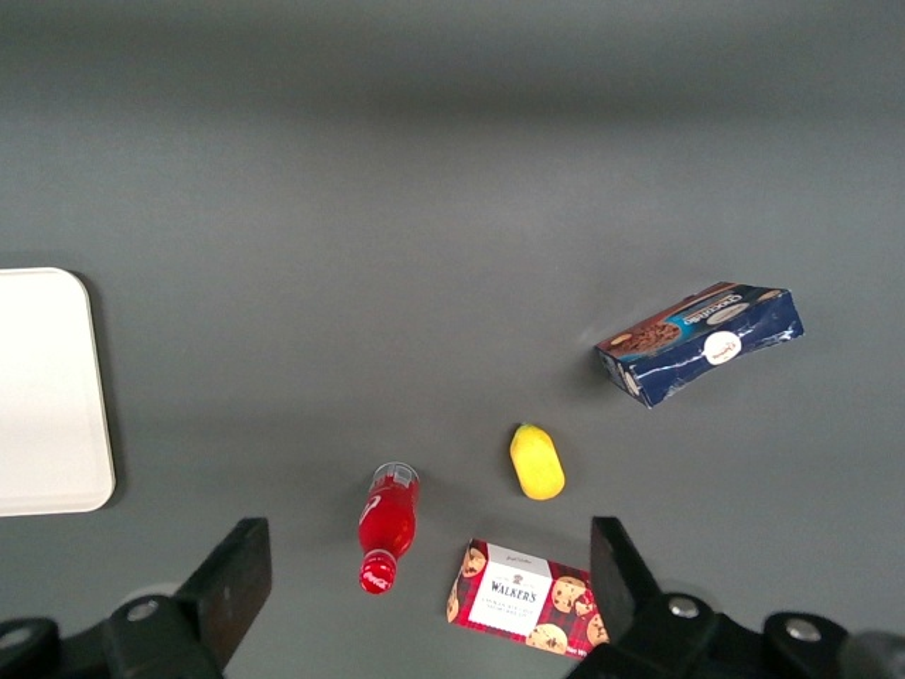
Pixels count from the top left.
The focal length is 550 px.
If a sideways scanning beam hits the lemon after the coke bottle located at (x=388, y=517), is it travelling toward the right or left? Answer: Right
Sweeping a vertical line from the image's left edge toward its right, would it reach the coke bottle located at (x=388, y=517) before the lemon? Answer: Yes
